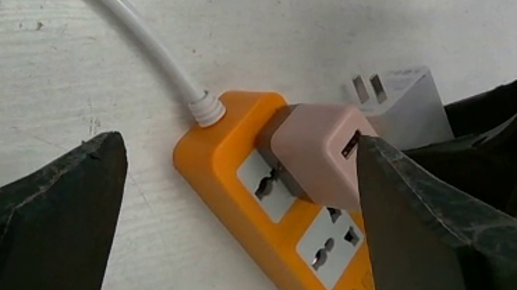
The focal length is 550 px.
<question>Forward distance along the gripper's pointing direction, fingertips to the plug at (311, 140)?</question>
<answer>The plug at (311, 140) is 3.2 cm ahead.</answer>
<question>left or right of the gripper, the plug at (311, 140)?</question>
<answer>Looks like right.</answer>
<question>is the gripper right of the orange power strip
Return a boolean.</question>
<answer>false</answer>
